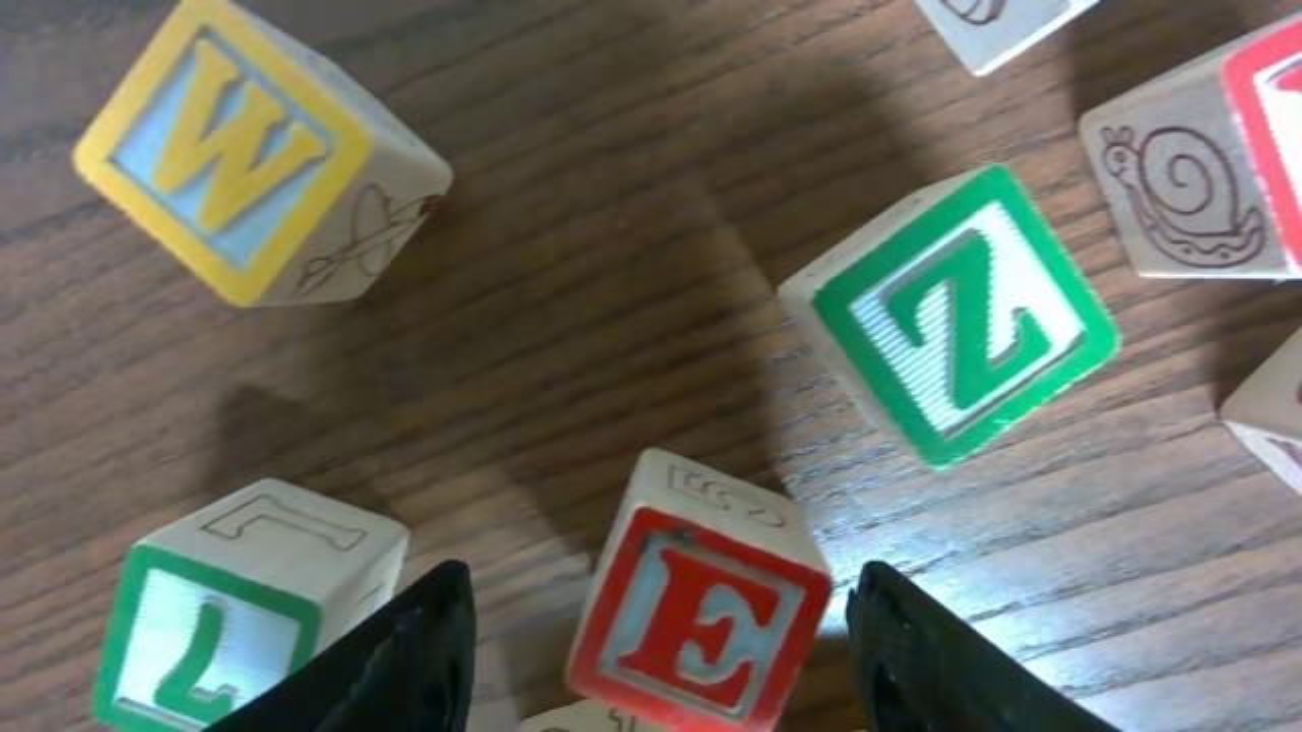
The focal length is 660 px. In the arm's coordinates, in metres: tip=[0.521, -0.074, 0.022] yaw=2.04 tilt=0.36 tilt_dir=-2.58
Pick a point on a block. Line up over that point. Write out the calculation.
Block: at (241, 149)
Going straight down, the gripper lands at: (649, 600)
Offset right in the picture ≈ -0.053 m
Offset up in the picture ≈ 0.062 m
Picture right, in the arm's axes = (cos(yaw), sin(yaw)) = (cos(2.04), sin(2.04)) = (-0.452, 0.892)
Picture up, in the arm's axes = (-sin(yaw), cos(yaw)) = (-0.892, -0.452)
Move = offset right · picture right + offset up · picture up = -0.053 · (-0.452, 0.892) + 0.062 · (-0.892, -0.452) = (-0.031, -0.075) m
Target = tip + move = (0.521, -0.074) + (-0.031, -0.075) = (0.490, -0.149) m
Distance to move = √((-0.031)² + (-0.075)²) = 0.081 m
Lined up before the move (within 0.02 m)? 0.081 ≥ 0.02, so no
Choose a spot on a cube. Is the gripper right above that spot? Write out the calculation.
Cube: at (255, 578)
Going straight down, the gripper lands at: (649, 600)
Offset right in the picture ≈ -0.055 m
Offset up in the picture ≈ 0.003 m
Picture right, in the arm's axes = (cos(yaw), sin(yaw)) = (cos(2.04), sin(2.04)) = (-0.452, 0.892)
Picture up, in the arm's axes = (-sin(yaw), cos(yaw)) = (-0.892, -0.452)
Move = offset right · picture right + offset up · picture up = -0.055 · (-0.452, 0.892) + 0.003 · (-0.892, -0.452) = (0.022, -0.050) m
Target = tip + move = (0.521, -0.074) + (0.022, -0.050) = (0.543, -0.124) m
Distance to move = √(0.022² + (-0.050)²) = 0.055 m
Lined up (within 0.02 m)? 0.055 ≥ 0.02, so no
